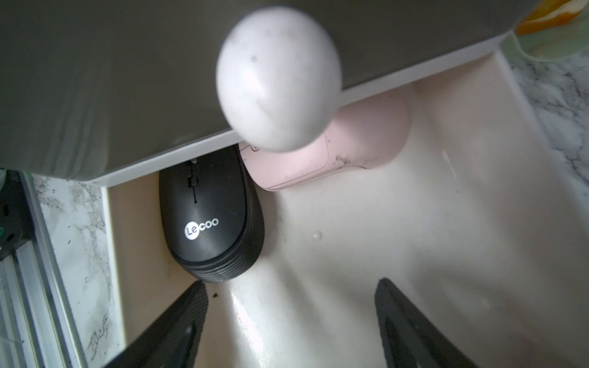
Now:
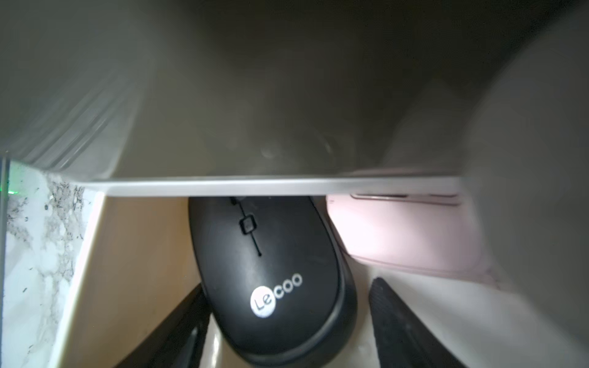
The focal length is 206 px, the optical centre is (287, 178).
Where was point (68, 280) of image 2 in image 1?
[101, 229]
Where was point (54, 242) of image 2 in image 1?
[82, 204]
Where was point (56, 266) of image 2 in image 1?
[89, 220]
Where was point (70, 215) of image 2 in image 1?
hidden
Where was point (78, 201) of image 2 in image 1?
hidden
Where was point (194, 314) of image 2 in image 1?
on the gripper
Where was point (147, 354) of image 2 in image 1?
on the gripper
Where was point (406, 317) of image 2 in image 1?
on the gripper
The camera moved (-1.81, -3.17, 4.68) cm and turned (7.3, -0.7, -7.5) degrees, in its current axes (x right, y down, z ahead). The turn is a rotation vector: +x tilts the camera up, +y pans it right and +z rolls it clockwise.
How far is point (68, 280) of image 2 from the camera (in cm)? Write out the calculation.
Same point in image 1: (101, 229)
Lens distortion: small, but non-square pixels can throw off triangulation
Depth by eye ≈ 19.1 cm
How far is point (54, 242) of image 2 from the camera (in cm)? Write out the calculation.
Same point in image 1: (82, 204)
Lens distortion: small
Without the rotation = (82, 204) rotated by (-7.3, 0.7, 7.5) degrees = (80, 203)
Shift in y = 203 − 242 = -39 px
Pixels from centre = 203 − 178 = 25 px
Depth = (focal length × move down − pixels from centre × move ahead) / shift = (206 × (-3.17) − 25 × 4.68) / (-39) = (-653.02 − 117) / (-39) = -770.02 / (-39) = 19.7 cm
